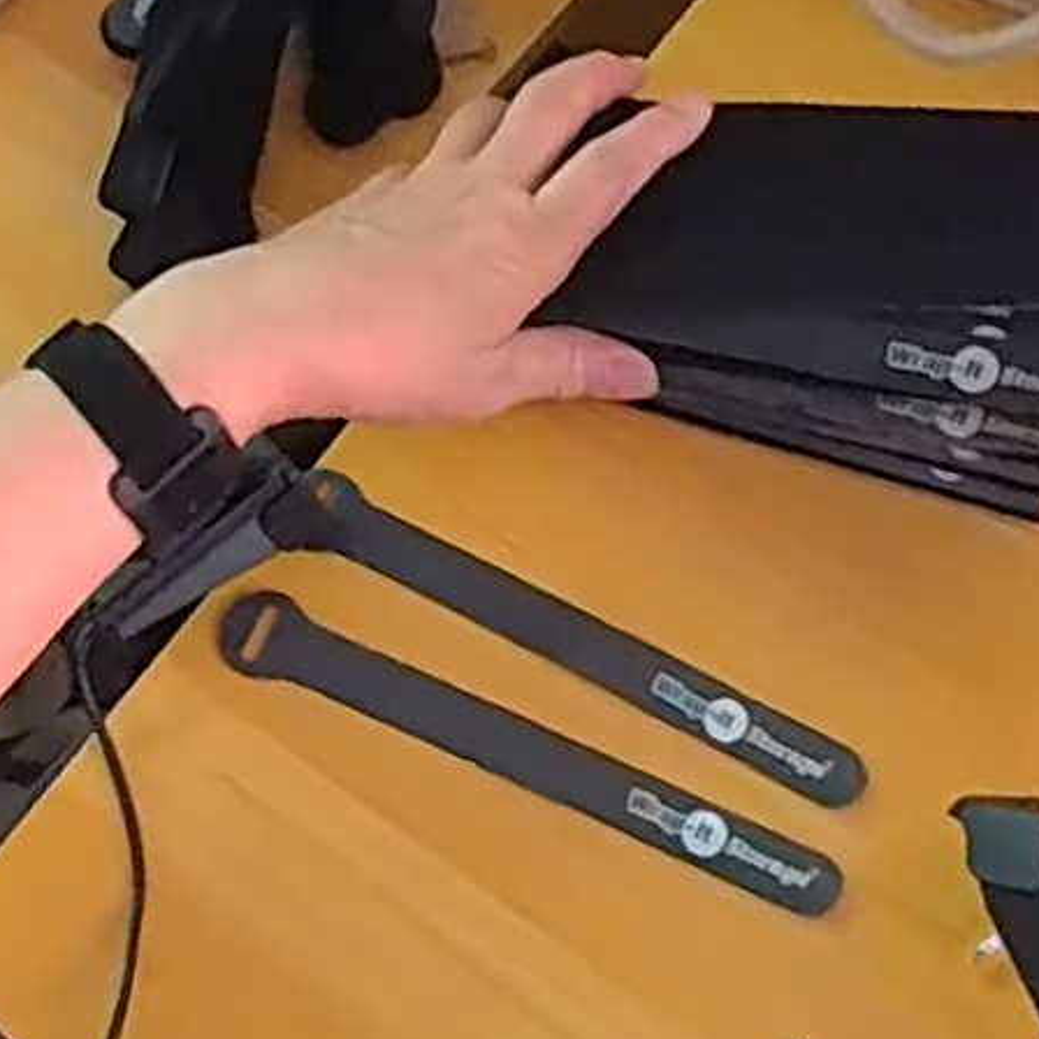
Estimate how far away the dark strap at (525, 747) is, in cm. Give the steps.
Opposite edges: (221, 617), (833, 909)
Real span ≈ 20.5 cm
Span in the image = √((833 - 221)² + (909 - 617)²) = 678 px
Focal length ≈ 1400 px
Depth = focal length × real span / span in the image = 1400 × 20.5 / 678 = 42.3 cm
